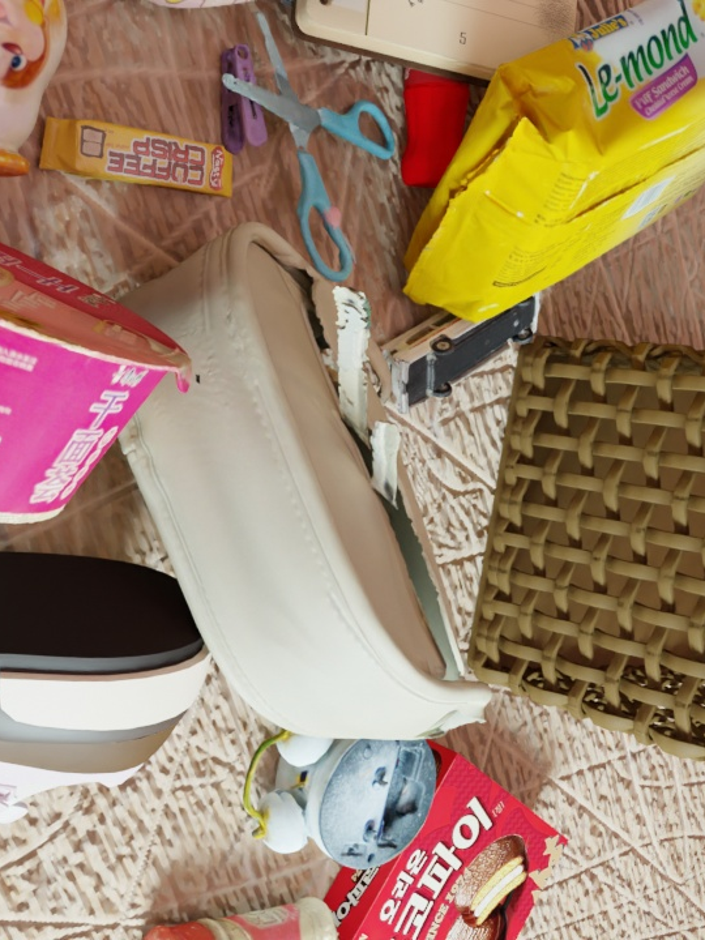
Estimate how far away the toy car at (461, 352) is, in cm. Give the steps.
Opposite edges: (382, 398), (539, 305)
True size ≈ 10.5 cm
Apparent size = sqrt((539 - 382)^2 + (398 - 305)^2) = 182 px
Focal length ≈ 1200 px
Depth = focal length * true size / apparent size = 1200 * 10.5 / 182 = 69.2 cm
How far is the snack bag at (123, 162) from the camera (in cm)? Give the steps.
Opposite edges: (42, 142), (231, 168)
True size ≈ 9.0 cm
Apparent size = sqrt((231 - 42)^2 + (168 - 142)^2) = 191 px
Depth = focal length * true size / apparent size = 1200 * 9.0 / 191 = 56.5 cm
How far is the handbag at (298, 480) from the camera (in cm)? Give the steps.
Opposite edges: (230, 229), (396, 738)
True size ≈ 24.6 cm
Apparent size = sqrt((396 - 230)^2 + (738 - 229)^2) = 535 px
Depth = focal length * true size / apparent size = 1200 * 24.6 / 535 = 55.2 cm
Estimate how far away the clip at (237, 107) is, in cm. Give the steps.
Opposite edges: (226, 49), (246, 146)
True size ≈ 4.8 cm
Apparent size = sqrt((246 - 226)^2 + (146 - 49)^2) = 99 px
Depth = focal length * true size / apparent size = 1200 * 4.8 / 99 = 58.2 cm
